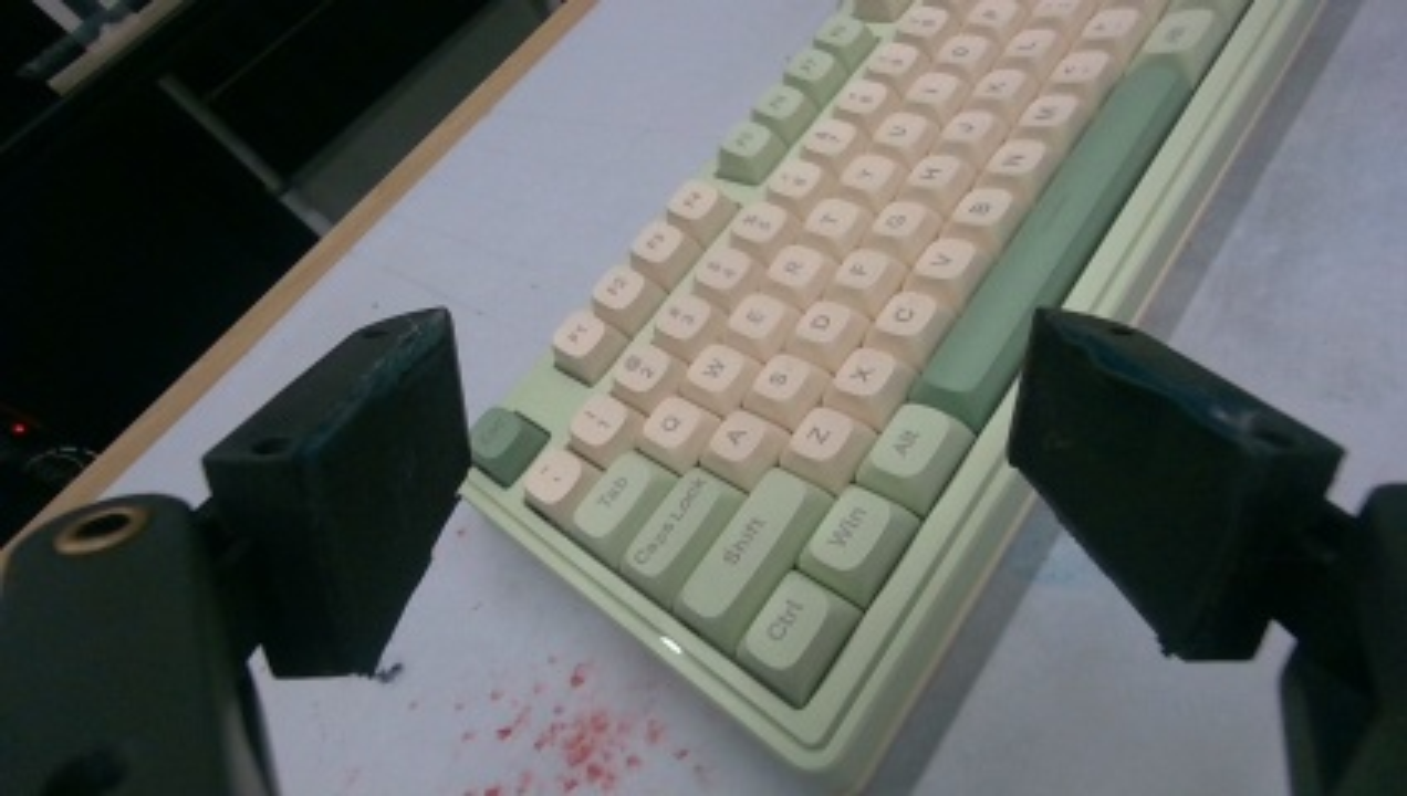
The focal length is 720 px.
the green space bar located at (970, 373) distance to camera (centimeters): 16
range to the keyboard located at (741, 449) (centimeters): 17
